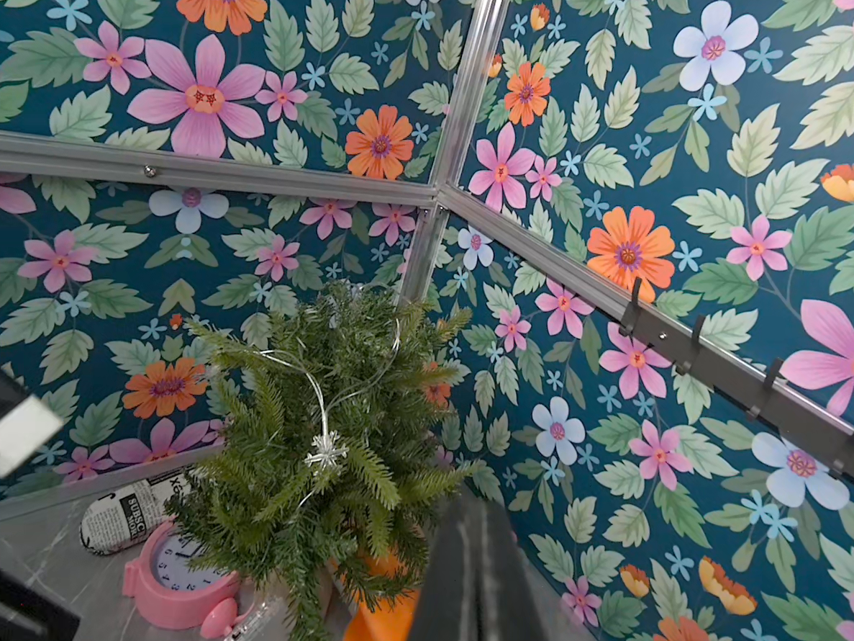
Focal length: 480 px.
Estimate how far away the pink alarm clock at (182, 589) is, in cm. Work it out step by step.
Actual span ≈ 12.2 cm
Opposite edges: (139, 555), (231, 627)
Span in pixels = √((231 − 139)² + (627 − 555)²) = 117 px
Distance from the camera = focal length × actual span ÷ span in pixels = 480 × 12.2 ÷ 117 = 50.1 cm
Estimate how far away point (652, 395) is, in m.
0.601
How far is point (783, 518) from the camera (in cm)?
50.6
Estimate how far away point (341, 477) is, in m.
0.407
